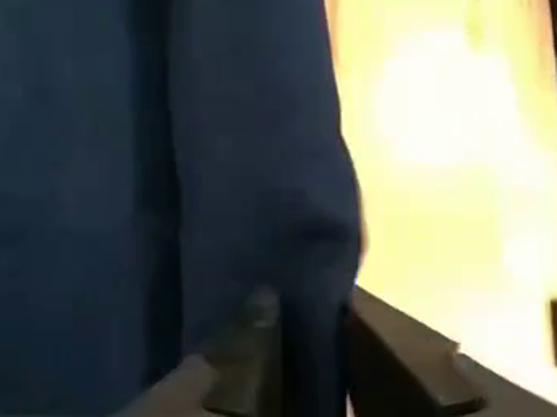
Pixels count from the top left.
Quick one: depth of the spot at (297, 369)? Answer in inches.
Roughly 3.9 inches.
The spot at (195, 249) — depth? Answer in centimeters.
Approximately 12.2 centimeters.
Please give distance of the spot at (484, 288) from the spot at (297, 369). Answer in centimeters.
10.6 centimeters
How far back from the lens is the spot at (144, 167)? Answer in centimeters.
12.8 centimeters, roughly.
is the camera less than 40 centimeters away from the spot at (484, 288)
Yes.
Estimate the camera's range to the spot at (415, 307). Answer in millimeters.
Roughly 164 millimeters.
